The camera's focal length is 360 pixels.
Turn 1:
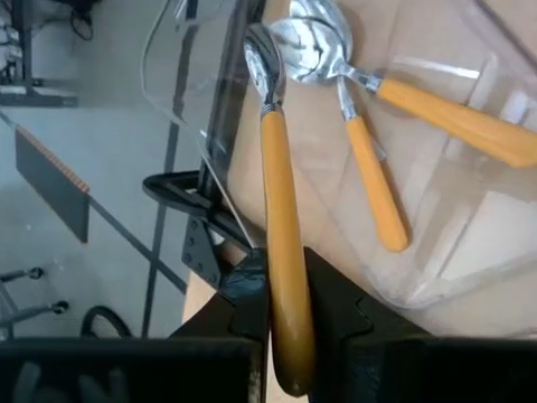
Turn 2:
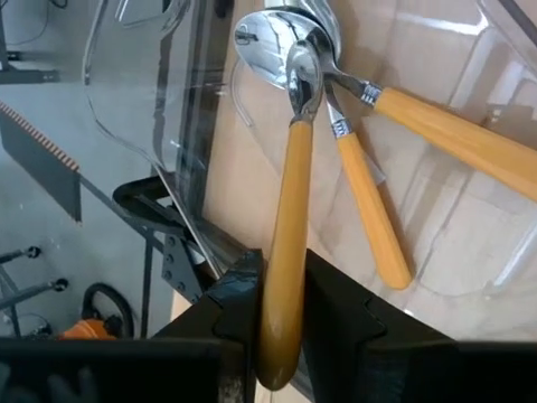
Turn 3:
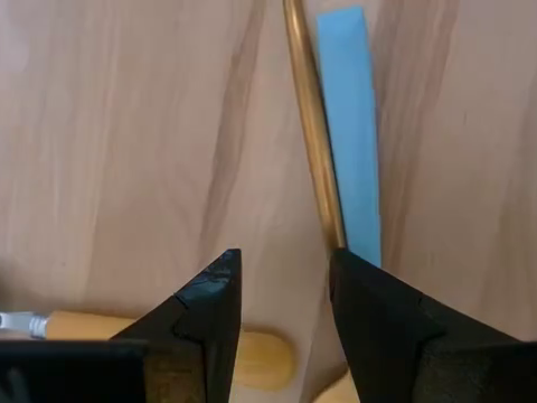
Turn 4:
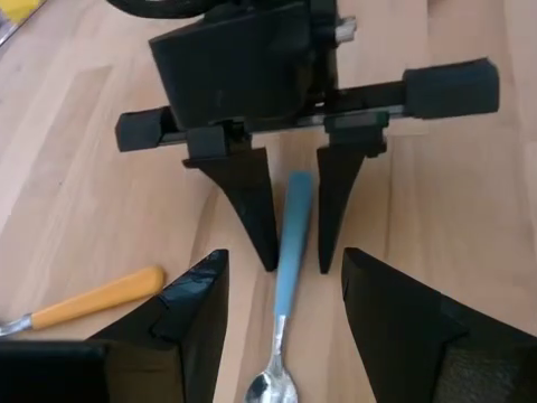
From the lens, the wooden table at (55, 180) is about thirty centimetres away.
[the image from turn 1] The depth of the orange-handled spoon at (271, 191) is ten centimetres.
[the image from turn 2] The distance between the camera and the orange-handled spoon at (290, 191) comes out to ten centimetres.
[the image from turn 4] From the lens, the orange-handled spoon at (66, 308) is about twenty-three centimetres away.
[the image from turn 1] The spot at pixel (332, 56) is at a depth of twenty-five centimetres.
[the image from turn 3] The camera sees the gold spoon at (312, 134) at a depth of eleven centimetres.
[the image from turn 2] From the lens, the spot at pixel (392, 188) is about twenty-one centimetres away.
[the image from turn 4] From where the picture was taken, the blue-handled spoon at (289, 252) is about twenty-one centimetres away.
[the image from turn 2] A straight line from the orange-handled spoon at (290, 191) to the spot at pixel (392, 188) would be thirteen centimetres long.
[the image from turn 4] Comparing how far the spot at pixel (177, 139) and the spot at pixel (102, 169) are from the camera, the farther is the spot at pixel (102, 169).
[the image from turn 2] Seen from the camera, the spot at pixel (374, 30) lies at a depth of twenty centimetres.
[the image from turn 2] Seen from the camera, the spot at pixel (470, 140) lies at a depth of seventeen centimetres.
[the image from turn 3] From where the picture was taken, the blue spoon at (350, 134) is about eleven centimetres away.
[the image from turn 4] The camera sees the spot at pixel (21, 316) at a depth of twenty-four centimetres.
